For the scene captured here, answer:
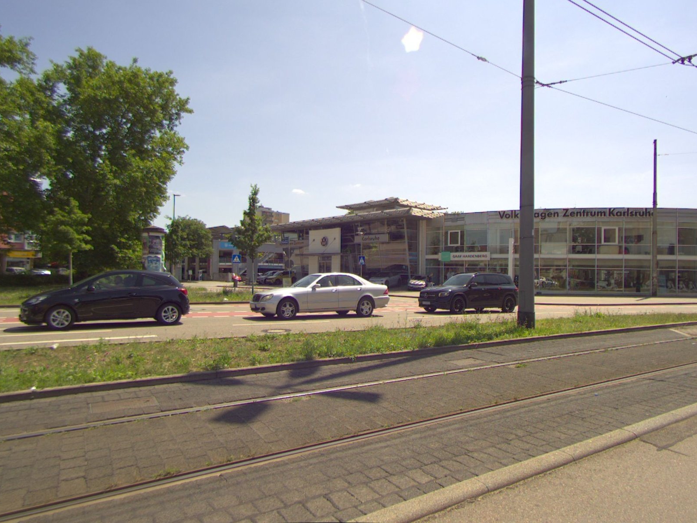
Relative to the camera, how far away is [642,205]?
37.5m

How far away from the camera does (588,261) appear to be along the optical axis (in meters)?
43.1

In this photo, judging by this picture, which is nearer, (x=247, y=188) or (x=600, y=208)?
(x=247, y=188)

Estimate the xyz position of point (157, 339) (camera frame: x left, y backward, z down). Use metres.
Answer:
(3.51, -7.74, 1.37)

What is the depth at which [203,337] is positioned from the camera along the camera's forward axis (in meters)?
7.89

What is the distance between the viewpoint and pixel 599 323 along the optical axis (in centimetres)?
1183

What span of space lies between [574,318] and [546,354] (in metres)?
5.70

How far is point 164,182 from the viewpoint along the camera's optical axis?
128 feet

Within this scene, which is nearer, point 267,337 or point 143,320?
point 267,337

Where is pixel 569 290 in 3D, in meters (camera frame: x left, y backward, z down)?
(-18.98, -37.56, 2.39)

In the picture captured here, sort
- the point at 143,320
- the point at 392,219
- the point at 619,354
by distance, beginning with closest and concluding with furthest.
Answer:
the point at 619,354 → the point at 143,320 → the point at 392,219

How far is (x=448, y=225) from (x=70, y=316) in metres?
37.9

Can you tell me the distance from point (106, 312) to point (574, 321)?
1200 centimetres

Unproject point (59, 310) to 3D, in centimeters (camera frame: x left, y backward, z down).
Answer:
(704, -1018, 114)

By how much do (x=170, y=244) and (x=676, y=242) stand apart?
42745mm

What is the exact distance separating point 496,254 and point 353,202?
2189cm

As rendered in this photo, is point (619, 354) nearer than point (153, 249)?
Yes

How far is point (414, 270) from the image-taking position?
45.2 metres

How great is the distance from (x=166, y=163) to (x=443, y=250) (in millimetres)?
26182

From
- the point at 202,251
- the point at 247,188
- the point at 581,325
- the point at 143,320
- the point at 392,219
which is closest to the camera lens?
the point at 581,325

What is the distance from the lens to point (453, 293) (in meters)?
17.0

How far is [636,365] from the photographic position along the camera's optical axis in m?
7.15

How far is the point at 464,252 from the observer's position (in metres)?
41.6
